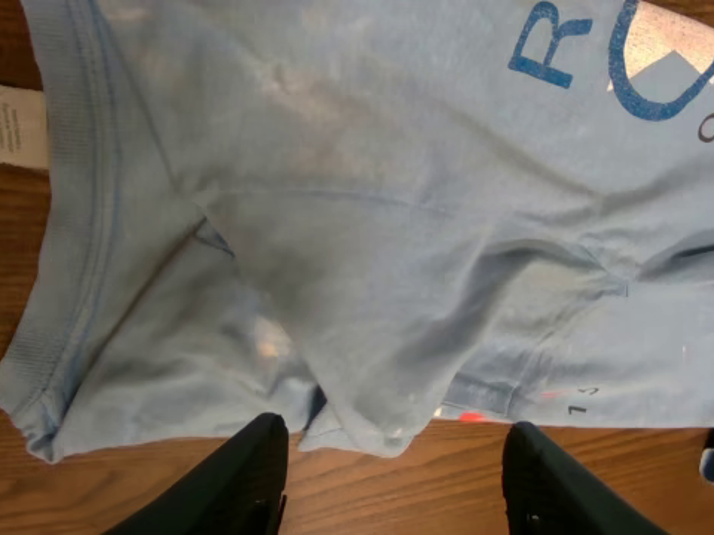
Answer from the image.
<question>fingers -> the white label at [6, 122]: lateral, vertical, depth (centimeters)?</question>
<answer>13.3 centimetres to the left, 4.5 centimetres up, 9.7 centimetres forward.</answer>
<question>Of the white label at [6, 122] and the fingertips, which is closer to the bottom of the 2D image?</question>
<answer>The fingertips.</answer>
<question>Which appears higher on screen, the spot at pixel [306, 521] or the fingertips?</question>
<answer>The fingertips.</answer>
